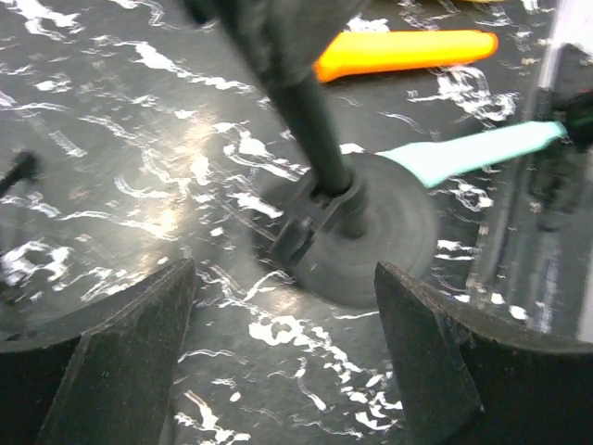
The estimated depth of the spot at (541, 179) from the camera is 40cm.
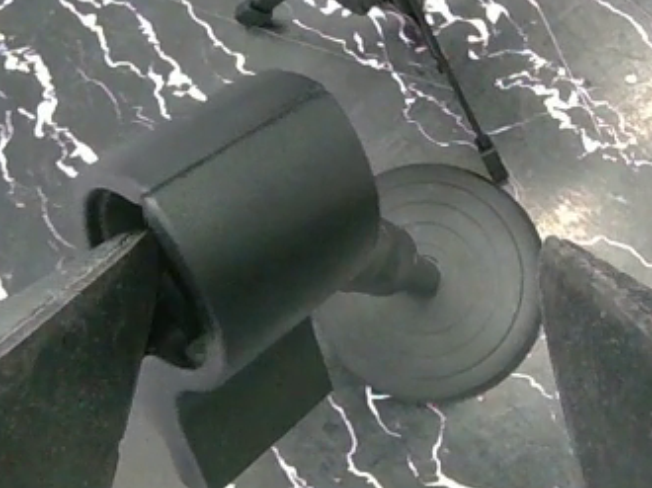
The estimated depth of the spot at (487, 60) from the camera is 37cm.
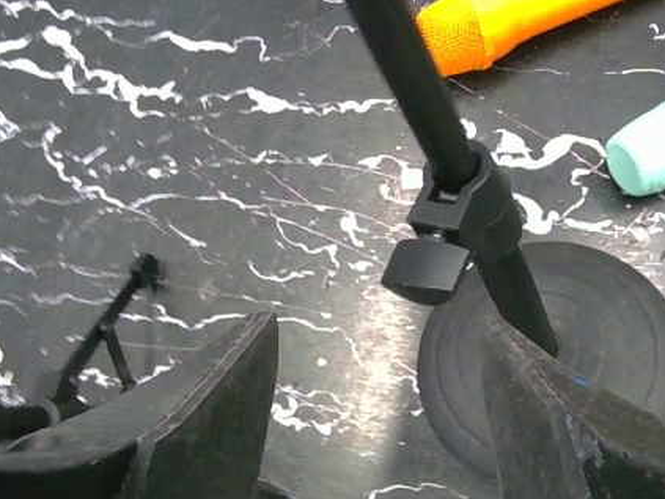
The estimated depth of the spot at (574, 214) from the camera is 35cm.
